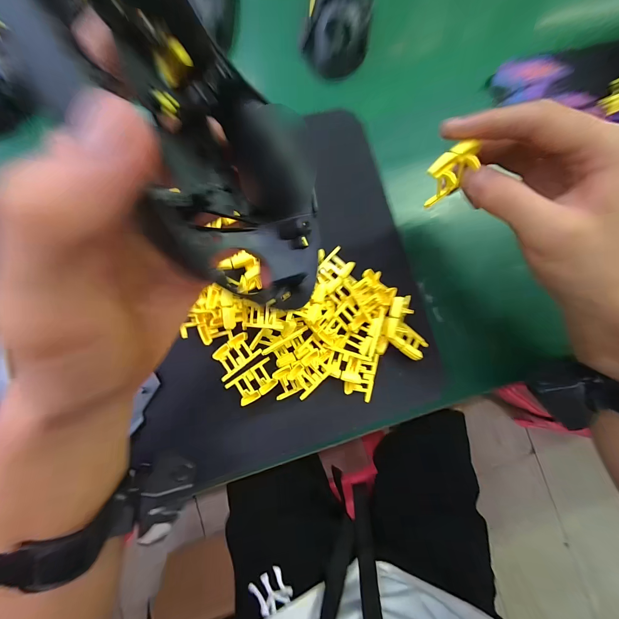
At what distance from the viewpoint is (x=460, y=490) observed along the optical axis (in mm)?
460

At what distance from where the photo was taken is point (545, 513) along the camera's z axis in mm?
1053

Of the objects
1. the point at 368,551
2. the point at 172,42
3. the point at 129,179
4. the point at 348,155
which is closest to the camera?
the point at 129,179

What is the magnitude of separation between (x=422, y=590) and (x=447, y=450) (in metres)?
0.198

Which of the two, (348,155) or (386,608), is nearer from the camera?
(348,155)

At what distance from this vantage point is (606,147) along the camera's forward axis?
0.450 feet

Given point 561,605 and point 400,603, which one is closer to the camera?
point 400,603

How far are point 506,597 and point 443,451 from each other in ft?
3.987

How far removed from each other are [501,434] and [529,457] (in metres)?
0.114

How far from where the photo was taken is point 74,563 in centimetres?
15.4

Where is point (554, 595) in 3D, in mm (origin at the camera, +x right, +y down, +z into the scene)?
(923, 1077, 1024)

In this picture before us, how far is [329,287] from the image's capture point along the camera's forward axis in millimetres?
241

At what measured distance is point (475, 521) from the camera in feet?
1.438

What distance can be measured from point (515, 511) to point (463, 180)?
150.2cm

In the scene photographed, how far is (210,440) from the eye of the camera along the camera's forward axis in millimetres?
266

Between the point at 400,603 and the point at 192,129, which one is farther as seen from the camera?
the point at 400,603

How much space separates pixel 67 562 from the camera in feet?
0.499

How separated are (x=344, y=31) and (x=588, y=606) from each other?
70.95 inches

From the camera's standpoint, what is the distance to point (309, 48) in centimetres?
27.5

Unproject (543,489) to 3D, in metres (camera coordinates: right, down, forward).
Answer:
(0.902, 0.694, 1.044)

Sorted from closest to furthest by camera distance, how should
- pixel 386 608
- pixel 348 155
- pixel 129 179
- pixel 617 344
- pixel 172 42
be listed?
pixel 129 179 → pixel 172 42 → pixel 617 344 → pixel 348 155 → pixel 386 608

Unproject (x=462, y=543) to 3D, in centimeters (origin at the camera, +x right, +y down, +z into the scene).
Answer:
(24.4, 37.1, 43.1)

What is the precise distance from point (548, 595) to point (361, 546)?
1.304 meters
